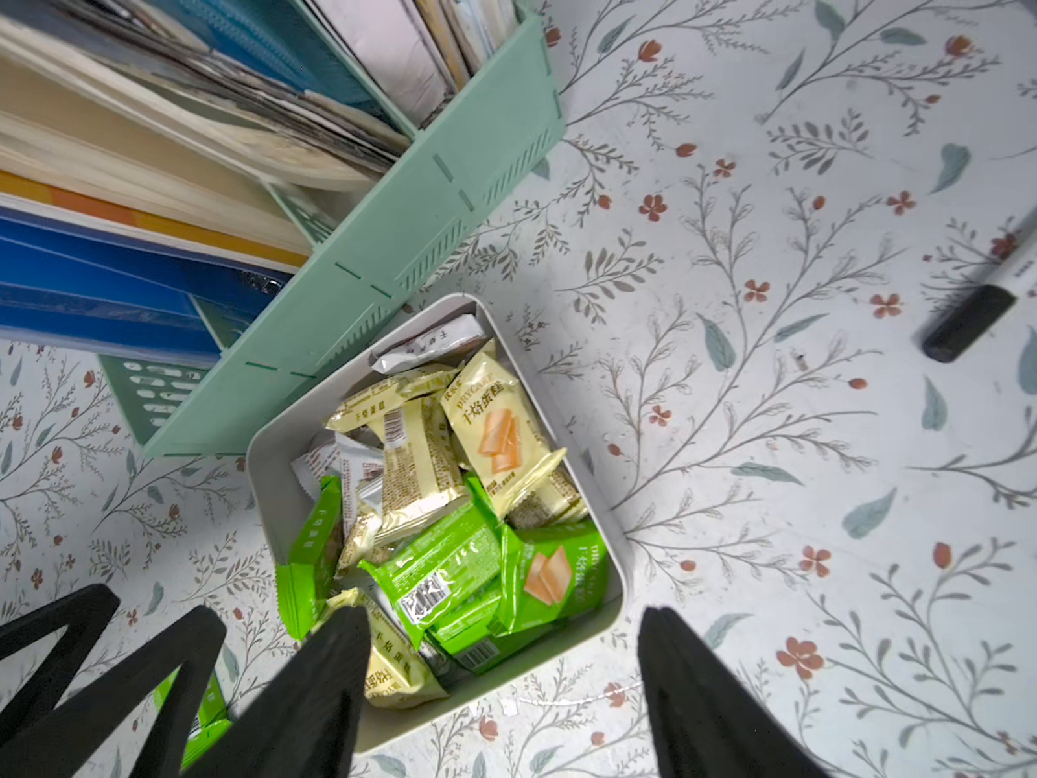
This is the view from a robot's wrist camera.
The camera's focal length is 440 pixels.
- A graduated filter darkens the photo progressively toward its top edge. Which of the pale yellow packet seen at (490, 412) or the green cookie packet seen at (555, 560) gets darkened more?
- The pale yellow packet.
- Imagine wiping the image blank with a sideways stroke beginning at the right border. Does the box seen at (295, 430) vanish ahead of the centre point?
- No.
